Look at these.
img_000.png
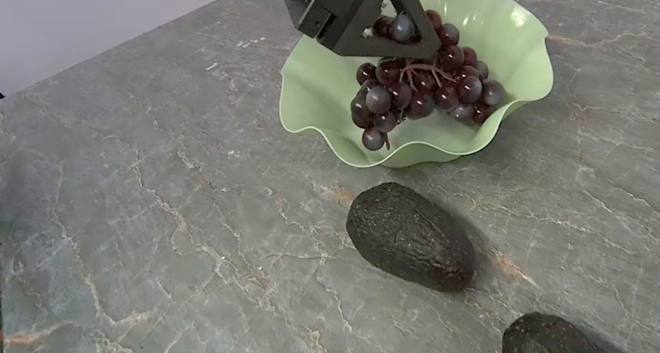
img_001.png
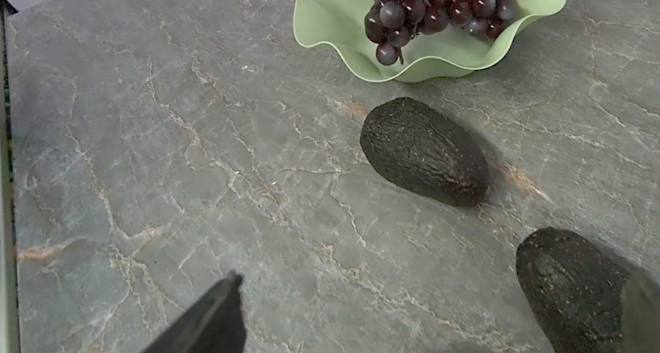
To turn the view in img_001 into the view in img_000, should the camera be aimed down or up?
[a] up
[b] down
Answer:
[a]
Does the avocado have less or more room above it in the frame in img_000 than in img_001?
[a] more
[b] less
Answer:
[a]
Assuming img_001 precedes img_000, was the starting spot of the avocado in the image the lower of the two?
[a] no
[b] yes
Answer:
[a]
